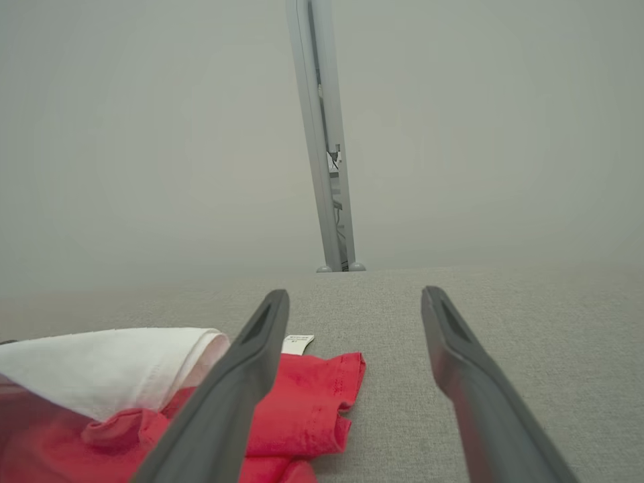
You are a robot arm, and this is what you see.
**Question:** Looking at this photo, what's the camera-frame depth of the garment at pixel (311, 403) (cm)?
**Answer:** 19 centimetres

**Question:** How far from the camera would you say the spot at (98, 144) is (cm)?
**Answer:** 73 centimetres

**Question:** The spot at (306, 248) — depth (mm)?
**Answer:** 743 millimetres

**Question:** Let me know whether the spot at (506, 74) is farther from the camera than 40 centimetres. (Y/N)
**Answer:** Y

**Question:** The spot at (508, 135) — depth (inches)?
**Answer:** 24 inches

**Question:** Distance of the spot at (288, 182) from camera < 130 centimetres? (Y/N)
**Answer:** Y

